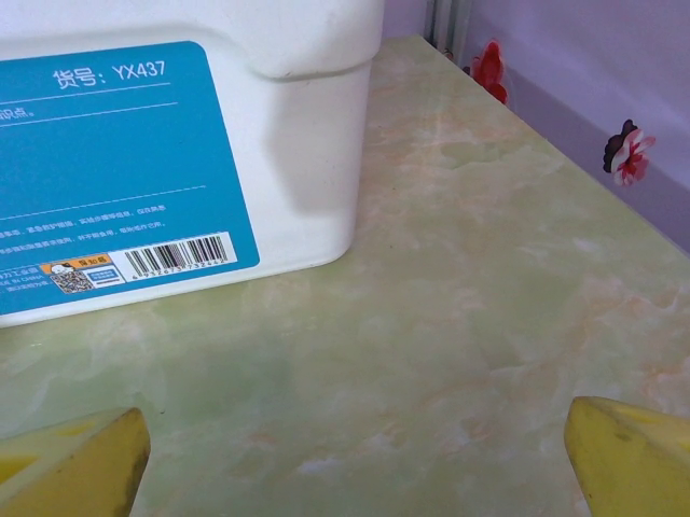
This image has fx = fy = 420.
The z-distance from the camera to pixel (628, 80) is 0.294 metres.
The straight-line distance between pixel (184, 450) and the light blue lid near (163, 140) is 0.112 metres.
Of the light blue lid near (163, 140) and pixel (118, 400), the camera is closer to the light blue lid near (163, 140).
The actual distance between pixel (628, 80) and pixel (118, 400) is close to 0.367 metres.
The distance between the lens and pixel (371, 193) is 0.256 metres.
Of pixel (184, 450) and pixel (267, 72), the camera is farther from pixel (184, 450).
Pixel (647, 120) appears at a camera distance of 0.288 metres.
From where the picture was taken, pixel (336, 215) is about 0.185 metres away.
